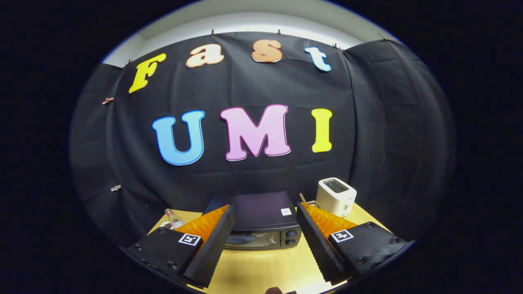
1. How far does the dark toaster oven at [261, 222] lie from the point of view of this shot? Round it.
35 cm
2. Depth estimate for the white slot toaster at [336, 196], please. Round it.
48 cm
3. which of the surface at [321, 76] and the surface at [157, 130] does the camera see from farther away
the surface at [321, 76]
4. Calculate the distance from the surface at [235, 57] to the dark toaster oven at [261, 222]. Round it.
88 cm
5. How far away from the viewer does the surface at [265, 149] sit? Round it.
68 cm
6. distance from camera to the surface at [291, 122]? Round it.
68 cm
